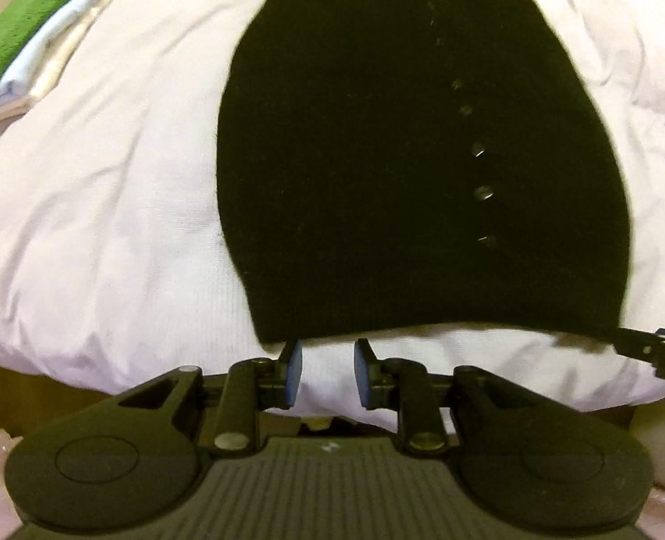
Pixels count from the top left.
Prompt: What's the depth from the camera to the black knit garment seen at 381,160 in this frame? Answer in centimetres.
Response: 23.5

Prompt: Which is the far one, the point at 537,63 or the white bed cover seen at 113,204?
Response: point at 537,63

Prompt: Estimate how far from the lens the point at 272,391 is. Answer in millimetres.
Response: 95

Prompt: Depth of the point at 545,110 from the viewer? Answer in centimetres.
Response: 26.6

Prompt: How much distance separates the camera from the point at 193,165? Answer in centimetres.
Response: 25.5

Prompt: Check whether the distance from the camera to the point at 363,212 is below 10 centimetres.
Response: No

